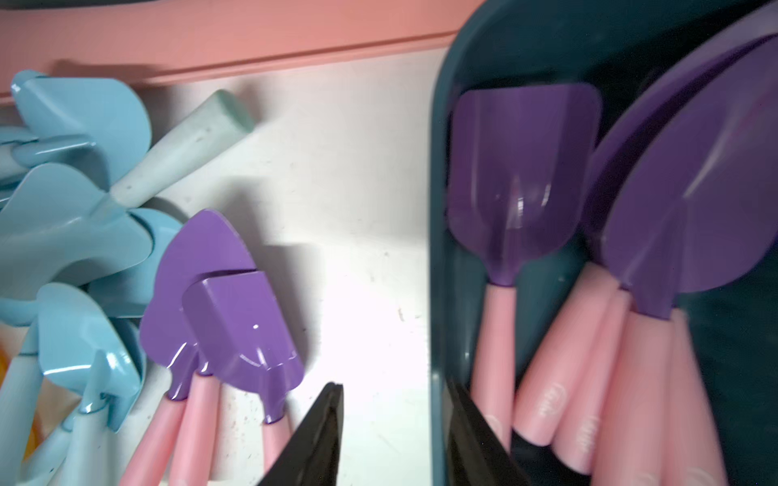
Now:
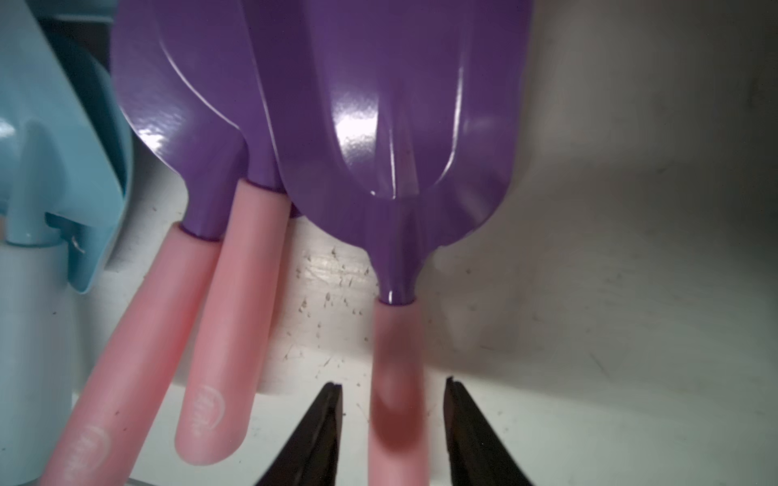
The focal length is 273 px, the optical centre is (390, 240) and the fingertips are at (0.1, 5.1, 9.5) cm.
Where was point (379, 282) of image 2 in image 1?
[263, 411]
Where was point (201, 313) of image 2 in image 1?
[178, 437]
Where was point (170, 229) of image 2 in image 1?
[162, 398]
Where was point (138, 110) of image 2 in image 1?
[150, 343]
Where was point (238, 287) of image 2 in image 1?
[194, 425]
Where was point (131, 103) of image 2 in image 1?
[146, 344]
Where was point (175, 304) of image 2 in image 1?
[164, 436]
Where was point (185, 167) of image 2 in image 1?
[170, 367]
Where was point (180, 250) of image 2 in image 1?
[167, 408]
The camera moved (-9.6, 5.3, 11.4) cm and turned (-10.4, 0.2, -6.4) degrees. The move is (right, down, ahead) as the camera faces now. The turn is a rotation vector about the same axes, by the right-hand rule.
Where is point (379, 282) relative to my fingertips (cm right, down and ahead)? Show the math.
Match in image 1: (263, 411)
Lens distortion: small
With the camera's turn undone = (263, 411) rotated by (10.4, -0.2, 6.4) degrees = (258, 335)
Disparity in x = 258 - 379 = -121 px
Pixels from centre = 258 - 390 = -132 px
Depth = (focal length * move right - pixels from centre * move ahead) / disparity = (273 * (-9.6) - (-132) * 11.4) / (-121) = (-2620.8 - (-1504.8)) / (-121) = -1116 / (-121) = 9.2 cm
Right of the camera = (x - centre x) * depth / focal length = (379 - 390) * 9.2 / 273 = -0.4 cm
Down from the camera = (y - centre y) * depth / focal length = (282 - 240) * 9.2 / 273 = 1.4 cm
From the fingertips = (right, down, depth) - fingertips = (-0.4, 1.4, 9.2) - (0.1, 5.1, 9.5) = (-0.5, -3.7, -0.3) cm
Between the fingers? no
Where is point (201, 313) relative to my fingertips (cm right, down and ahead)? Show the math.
Match in image 1: (178, 437)
Lens distortion: small, but non-square pixels can throw off triangulation
Depth: about 11.3 cm
Right of the camera: about -7.8 cm
Down from the camera: about 2.8 cm
From the fingertips = (right, down, depth) - fingertips = (-7.8, 2.8, 11.3) - (0.1, 5.1, 9.5) = (-7.9, -2.3, 1.8) cm
Between the fingers? no
